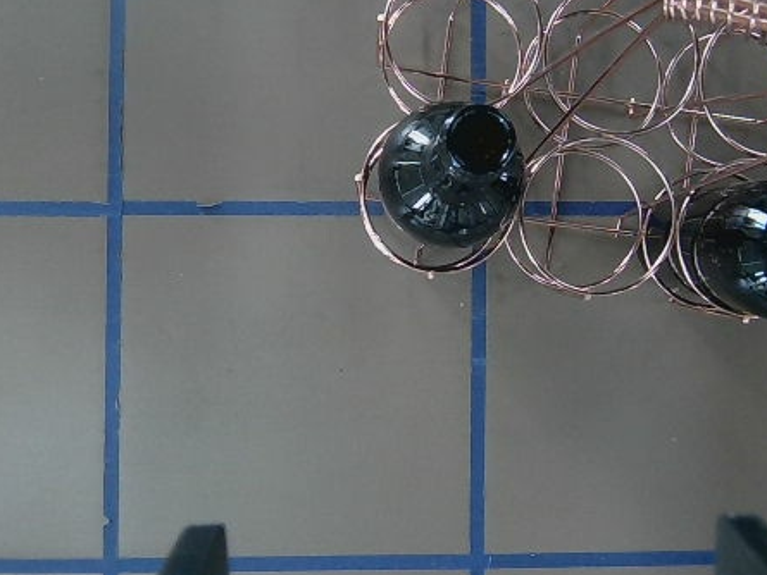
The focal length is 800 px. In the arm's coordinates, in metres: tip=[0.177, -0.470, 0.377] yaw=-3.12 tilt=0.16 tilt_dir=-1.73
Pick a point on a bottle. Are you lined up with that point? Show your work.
Bottle: at (450, 164)
Spot straight below the gripper: (412, 364)
Gap right in the image ~ 0.008 m
Gap up in the image ~ 0.095 m
Image right, in the arm's axes = (cos(yaw), sin(yaw)) = (cos(-3.12), sin(-3.12)) = (-1.000, -0.022)
Image up, in the arm's axes = (-sin(yaw), cos(yaw)) = (0.022, -1.000)
Move = gap right * image right + gap up * image up = 0.008 * (-1.000, -0.022) + 0.095 * (0.022, -1.000) = (-0.006, -0.095) m
Goal = tip + move = (0.177, -0.470) + (-0.006, -0.095) = (0.171, -0.565) m
Length of the move = sqrt((-0.006)**2 + (-0.095)**2) = 0.095 m
Lined up (within 0.02 m)? 0.095 >= 0.02, so no
